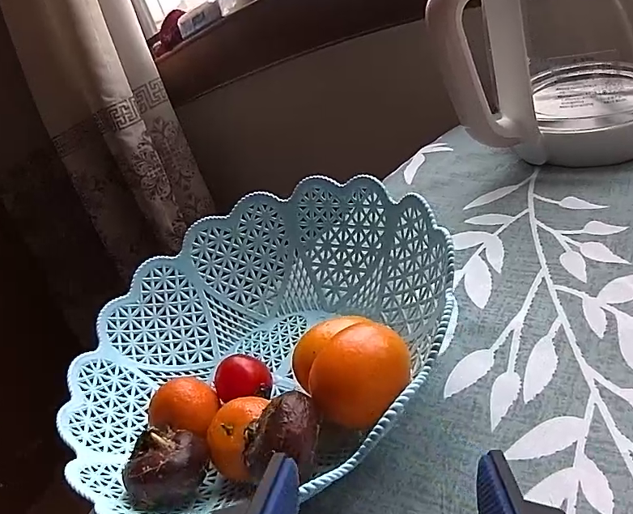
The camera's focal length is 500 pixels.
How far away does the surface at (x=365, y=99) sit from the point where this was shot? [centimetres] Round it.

70 cm

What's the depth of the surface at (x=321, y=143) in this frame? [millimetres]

804 mm

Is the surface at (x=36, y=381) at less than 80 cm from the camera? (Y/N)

N

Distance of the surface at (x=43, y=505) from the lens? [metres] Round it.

1.44 m

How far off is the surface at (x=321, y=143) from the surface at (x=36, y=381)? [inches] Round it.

53 in

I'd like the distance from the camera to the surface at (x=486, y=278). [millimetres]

261 mm

